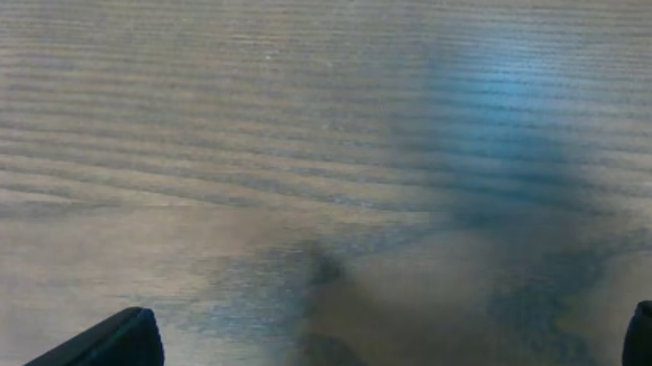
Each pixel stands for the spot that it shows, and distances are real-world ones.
Straight-line distance, point (512, 145) to point (233, 130): 4.4 inches.
The straight-line distance between point (613, 39) and point (323, 254) is 6.0 inches.
The photo places point (323, 254) at a depth of 7.3 inches.
From the lens, point (379, 156) is about 7.8 inches away.
Point (233, 130) is at a depth of 8.3 inches.
From where the picture was taken, point (124, 335) is about 3.6 inches away.
The camera is separated from point (613, 39) by 8.0 inches.
